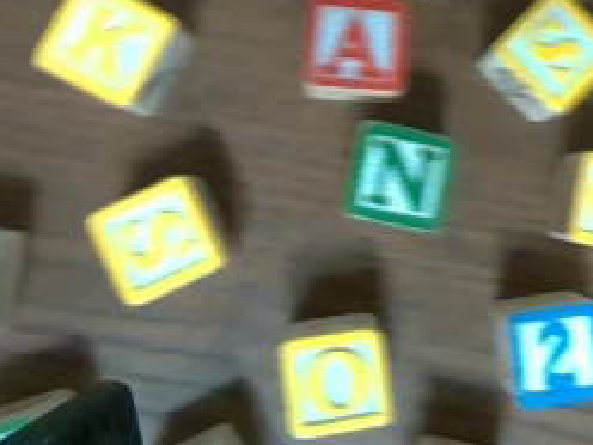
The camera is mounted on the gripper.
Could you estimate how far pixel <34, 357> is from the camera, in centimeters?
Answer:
27.6 centimeters
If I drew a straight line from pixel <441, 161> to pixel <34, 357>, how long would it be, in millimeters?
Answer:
146 millimeters
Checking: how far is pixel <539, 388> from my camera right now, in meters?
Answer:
0.239 meters
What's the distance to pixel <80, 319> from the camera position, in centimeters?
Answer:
27.5 centimeters
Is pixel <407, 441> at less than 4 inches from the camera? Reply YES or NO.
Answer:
NO
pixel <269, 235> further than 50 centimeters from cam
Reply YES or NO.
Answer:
NO
